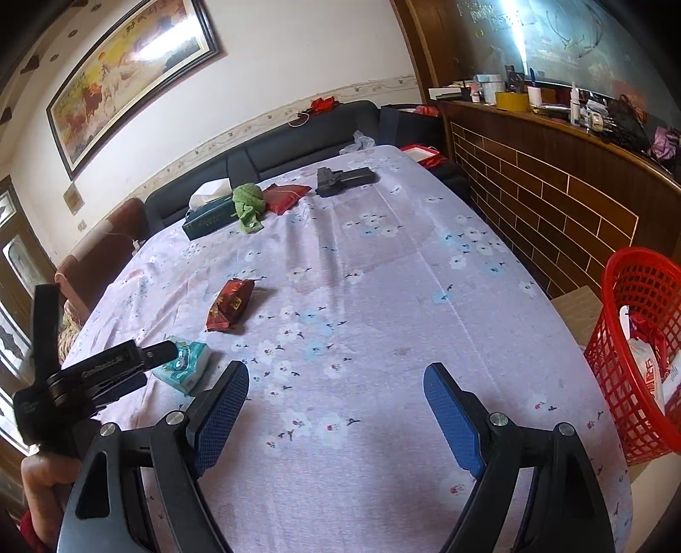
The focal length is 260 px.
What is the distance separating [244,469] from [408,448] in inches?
4.69

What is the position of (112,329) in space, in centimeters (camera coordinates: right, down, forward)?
(-43.9, 7.1, 37.0)

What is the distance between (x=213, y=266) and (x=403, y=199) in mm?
312

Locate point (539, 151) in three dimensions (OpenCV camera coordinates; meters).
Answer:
(0.508, -0.357, 0.429)

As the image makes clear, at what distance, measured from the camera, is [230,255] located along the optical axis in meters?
0.387

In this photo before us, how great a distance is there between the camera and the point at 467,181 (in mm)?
938

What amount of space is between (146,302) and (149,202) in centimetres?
169.0

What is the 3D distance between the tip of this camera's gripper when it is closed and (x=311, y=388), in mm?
78

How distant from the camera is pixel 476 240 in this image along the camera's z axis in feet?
0.822

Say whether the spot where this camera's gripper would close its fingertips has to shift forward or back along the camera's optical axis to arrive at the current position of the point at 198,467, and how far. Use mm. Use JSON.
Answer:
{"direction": "back", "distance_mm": 70}

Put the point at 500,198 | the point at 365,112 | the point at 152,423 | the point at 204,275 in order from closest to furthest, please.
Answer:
the point at 152,423
the point at 204,275
the point at 500,198
the point at 365,112

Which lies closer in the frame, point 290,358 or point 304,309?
point 290,358

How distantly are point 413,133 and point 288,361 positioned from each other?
1.280 meters

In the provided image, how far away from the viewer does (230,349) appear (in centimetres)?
25.0

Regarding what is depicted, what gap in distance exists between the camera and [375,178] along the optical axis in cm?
45.5

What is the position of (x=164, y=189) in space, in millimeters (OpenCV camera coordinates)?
(-1255, -764, 1498)

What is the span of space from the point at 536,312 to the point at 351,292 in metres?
0.176

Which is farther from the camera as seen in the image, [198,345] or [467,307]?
[198,345]

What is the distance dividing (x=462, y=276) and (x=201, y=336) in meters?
0.291

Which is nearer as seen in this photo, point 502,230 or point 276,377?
point 276,377

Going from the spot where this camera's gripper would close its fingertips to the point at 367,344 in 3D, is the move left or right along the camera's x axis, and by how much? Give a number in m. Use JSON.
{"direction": "right", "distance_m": 0.024}

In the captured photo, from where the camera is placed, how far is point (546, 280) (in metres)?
0.588

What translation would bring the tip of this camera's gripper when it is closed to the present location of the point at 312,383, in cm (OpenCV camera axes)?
(-1.9, 3.4, 6.7)

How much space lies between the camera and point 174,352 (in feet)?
0.650

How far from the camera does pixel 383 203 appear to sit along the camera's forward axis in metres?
0.381

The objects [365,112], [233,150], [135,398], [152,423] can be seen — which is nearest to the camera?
[152,423]

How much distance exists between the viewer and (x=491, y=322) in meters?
0.181
